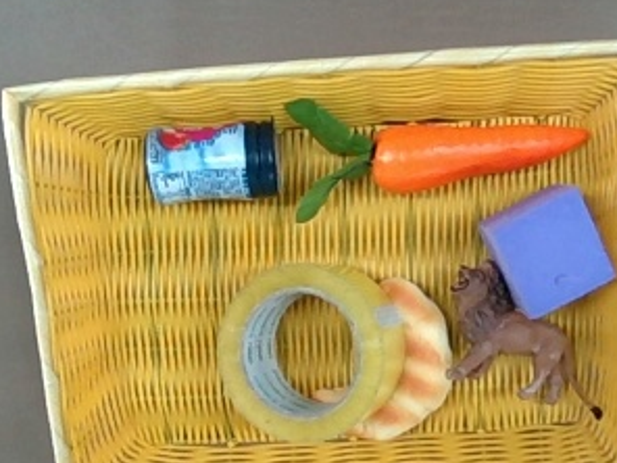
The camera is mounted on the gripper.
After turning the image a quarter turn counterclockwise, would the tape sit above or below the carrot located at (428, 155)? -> below
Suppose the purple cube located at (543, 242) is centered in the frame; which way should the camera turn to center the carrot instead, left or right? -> left
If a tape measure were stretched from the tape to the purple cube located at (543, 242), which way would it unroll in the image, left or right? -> right
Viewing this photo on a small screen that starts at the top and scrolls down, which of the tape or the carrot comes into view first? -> the carrot
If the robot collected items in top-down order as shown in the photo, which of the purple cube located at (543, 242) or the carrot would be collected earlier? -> the carrot
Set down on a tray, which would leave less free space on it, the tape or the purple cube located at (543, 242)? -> the tape
